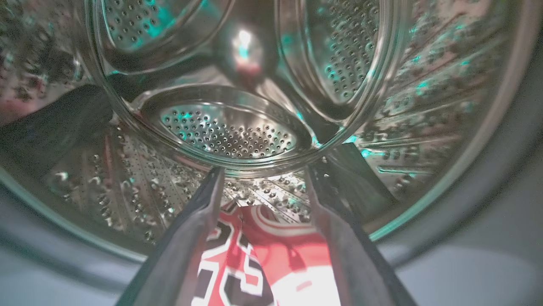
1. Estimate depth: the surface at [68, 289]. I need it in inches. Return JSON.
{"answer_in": 5.6}
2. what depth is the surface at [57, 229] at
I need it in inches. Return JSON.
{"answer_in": 6.2}
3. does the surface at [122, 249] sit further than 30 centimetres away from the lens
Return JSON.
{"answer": false}
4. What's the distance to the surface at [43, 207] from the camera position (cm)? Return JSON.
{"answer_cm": 15.4}
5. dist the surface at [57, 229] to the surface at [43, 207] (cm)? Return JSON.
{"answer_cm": 2.0}
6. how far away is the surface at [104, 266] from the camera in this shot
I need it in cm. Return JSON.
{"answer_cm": 16.8}
